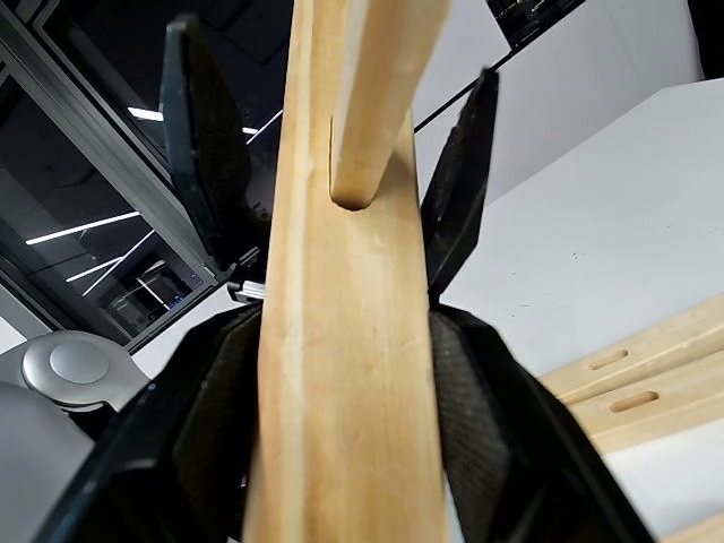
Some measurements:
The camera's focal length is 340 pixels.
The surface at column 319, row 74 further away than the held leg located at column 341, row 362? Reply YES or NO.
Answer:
YES.
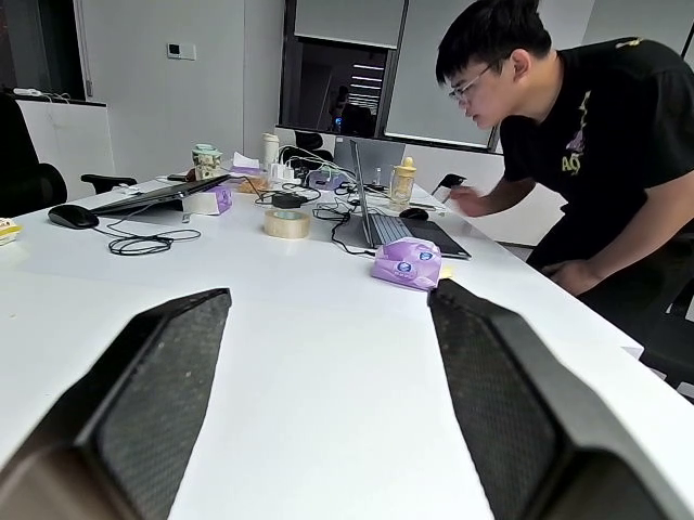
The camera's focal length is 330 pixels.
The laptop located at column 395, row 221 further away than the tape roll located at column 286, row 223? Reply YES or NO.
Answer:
YES.
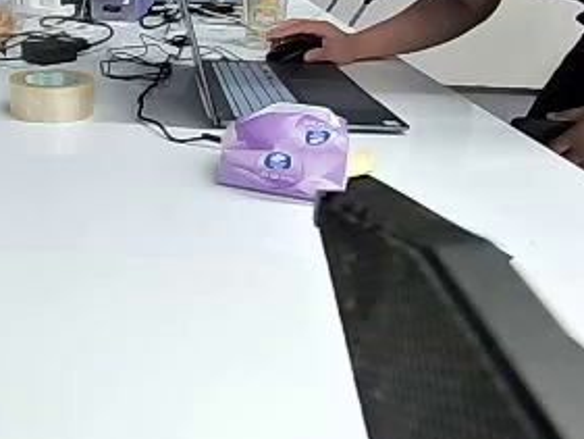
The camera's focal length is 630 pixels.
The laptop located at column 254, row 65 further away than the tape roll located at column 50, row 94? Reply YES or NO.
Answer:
YES.
